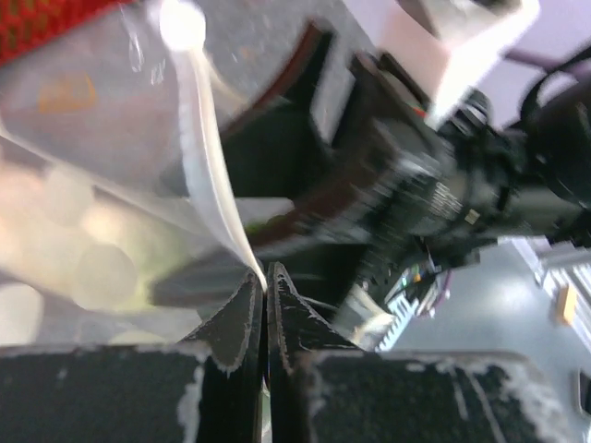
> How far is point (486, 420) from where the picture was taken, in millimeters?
31 mm
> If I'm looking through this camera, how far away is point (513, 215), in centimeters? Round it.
19 cm
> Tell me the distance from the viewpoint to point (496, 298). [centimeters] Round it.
64 cm
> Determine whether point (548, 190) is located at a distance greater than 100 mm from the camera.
Yes
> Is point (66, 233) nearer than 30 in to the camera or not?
Yes
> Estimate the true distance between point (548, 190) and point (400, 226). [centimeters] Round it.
9 cm
